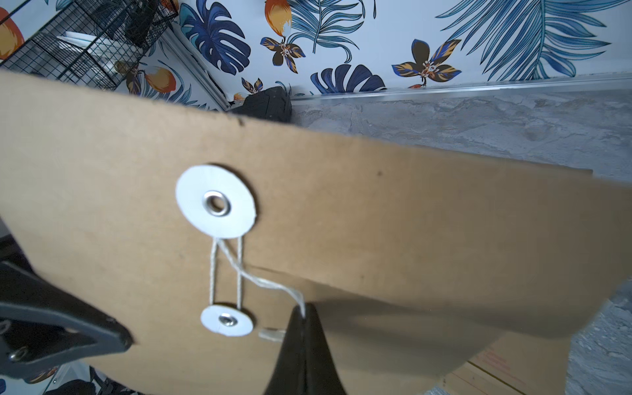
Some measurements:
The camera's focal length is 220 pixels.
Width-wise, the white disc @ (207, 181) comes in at 2.4cm.
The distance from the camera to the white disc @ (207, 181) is 6.2cm.
